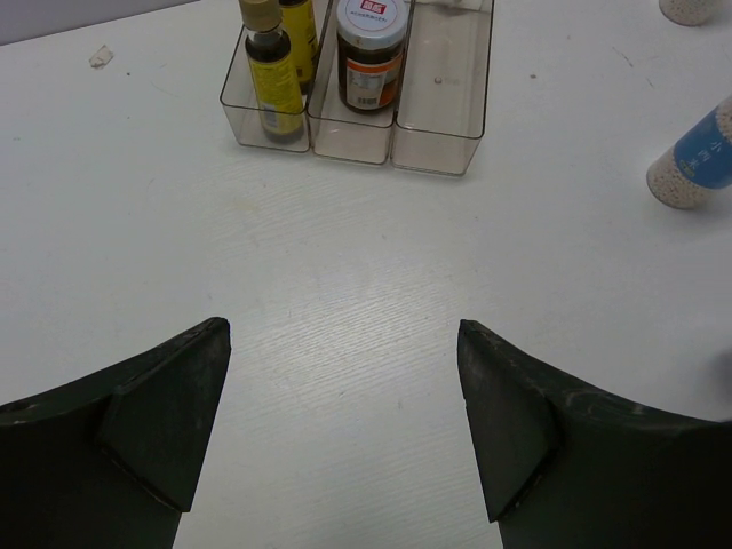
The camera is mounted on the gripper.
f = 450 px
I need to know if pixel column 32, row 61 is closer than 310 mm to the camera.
nope

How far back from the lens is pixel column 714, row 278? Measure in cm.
~41.1 cm

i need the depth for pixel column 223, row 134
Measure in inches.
~18.0 in

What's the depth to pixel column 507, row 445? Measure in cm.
~9.8 cm

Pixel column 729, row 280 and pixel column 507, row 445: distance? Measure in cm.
~44.2 cm

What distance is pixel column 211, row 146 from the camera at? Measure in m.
~0.451 m

